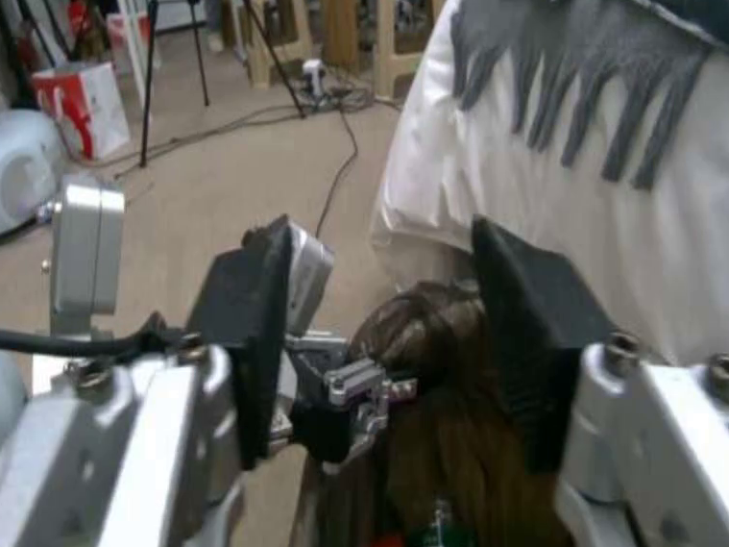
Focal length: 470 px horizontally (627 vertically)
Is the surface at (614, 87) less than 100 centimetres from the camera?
yes
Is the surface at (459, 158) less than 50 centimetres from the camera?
no
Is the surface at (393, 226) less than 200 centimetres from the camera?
yes
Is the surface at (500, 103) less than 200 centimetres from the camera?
yes
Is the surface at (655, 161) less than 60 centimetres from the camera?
yes
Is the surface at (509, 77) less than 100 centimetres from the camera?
yes
